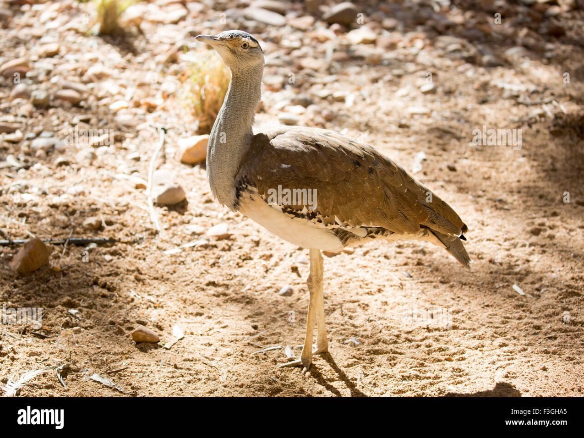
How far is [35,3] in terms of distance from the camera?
8220mm

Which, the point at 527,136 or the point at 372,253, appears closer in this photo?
the point at 372,253

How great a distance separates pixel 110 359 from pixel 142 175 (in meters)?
2.33

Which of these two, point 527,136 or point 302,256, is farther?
point 527,136

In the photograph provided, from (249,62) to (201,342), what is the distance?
194 centimetres

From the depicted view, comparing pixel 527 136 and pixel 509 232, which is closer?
pixel 509 232

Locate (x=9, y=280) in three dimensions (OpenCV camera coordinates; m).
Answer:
(-2.10, 0.46, 4.13)

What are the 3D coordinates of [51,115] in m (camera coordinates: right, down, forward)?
(-2.65, -1.14, 6.12)

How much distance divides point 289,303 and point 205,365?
0.92 m

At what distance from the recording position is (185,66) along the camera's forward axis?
702 cm

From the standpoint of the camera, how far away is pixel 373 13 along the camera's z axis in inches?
340

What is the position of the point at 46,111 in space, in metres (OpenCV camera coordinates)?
(-2.74, -1.21, 6.20)

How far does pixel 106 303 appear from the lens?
4106 millimetres

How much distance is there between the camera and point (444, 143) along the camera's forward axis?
629 centimetres

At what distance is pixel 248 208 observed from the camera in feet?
11.3

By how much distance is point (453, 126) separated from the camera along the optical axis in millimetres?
6581

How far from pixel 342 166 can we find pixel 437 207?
0.76m

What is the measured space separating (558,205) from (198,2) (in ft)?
19.5

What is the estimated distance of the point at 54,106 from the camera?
6.24 meters

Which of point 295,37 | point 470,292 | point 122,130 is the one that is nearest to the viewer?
point 470,292

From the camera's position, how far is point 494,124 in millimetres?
6554

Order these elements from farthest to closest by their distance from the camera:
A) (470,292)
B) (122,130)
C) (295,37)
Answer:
1. (295,37)
2. (122,130)
3. (470,292)

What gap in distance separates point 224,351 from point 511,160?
3.96m
